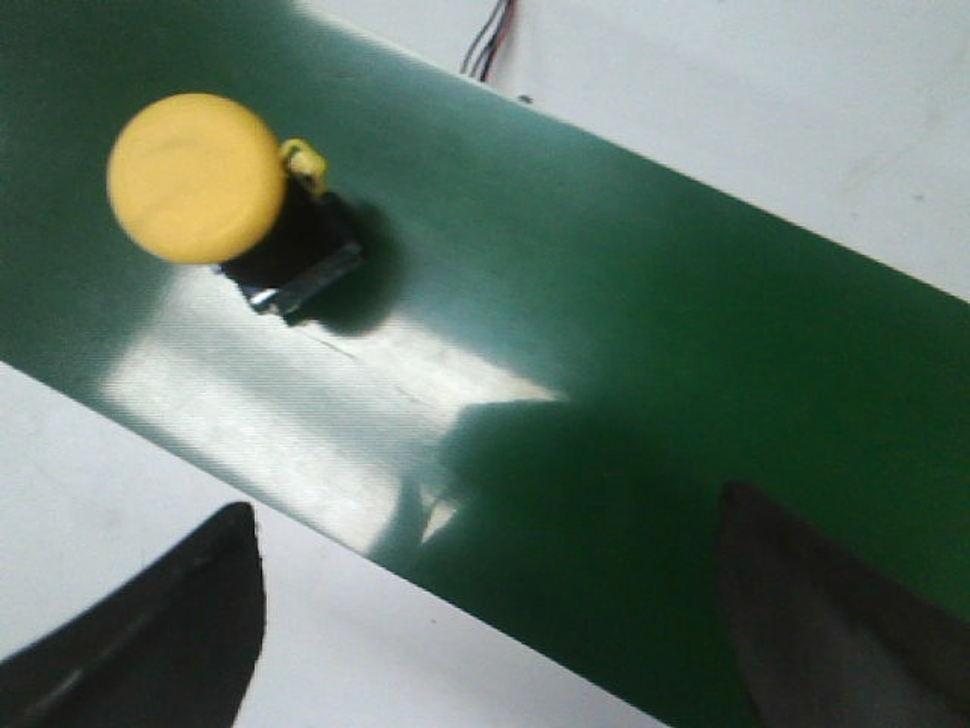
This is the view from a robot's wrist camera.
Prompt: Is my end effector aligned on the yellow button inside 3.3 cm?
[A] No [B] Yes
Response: A

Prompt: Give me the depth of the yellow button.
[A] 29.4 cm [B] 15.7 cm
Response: B

